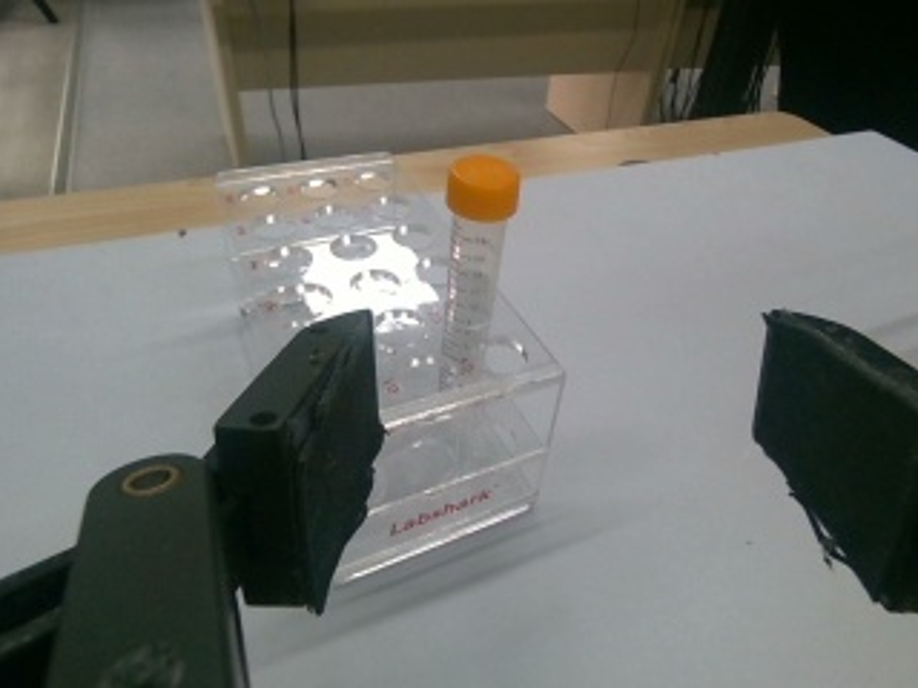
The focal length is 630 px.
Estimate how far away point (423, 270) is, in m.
0.23
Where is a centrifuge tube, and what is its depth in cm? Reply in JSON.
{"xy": [486, 179], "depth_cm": 17.5}
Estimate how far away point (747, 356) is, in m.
0.32
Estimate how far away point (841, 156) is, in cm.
52.8
